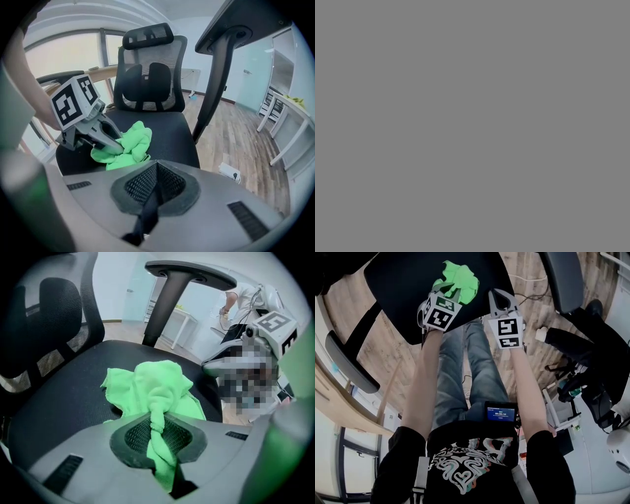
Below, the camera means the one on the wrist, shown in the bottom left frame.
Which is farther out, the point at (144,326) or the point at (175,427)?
point at (144,326)
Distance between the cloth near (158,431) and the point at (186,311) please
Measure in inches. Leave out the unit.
87.9
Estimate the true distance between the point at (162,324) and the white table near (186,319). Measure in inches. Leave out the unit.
48.7
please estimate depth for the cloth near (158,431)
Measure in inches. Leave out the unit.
3.7
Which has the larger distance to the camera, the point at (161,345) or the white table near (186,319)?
point at (161,345)
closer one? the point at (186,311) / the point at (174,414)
point at (174,414)
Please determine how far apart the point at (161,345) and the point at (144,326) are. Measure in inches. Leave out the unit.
51.7
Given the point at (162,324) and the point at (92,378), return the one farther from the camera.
point at (162,324)
